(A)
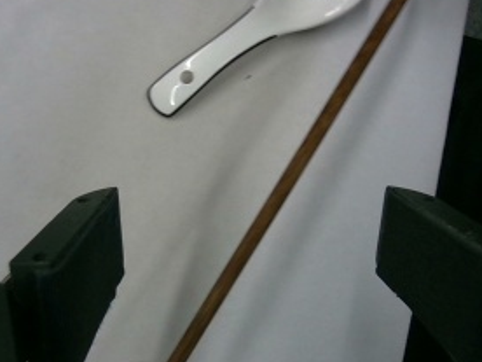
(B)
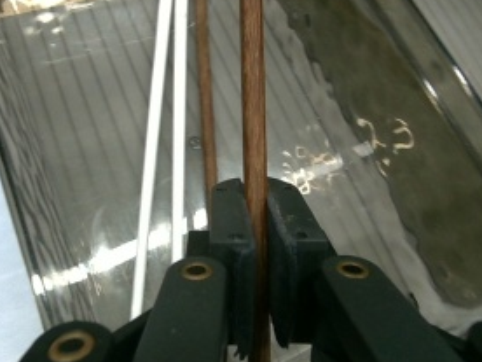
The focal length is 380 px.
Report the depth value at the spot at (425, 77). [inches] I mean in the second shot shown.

Around 6.4 inches.

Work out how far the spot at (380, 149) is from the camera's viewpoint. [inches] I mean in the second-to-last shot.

Around 7.3 inches.

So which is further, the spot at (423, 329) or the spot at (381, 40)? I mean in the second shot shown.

The spot at (381, 40).

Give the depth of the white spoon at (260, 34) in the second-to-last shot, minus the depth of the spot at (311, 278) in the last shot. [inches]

4.1 inches.

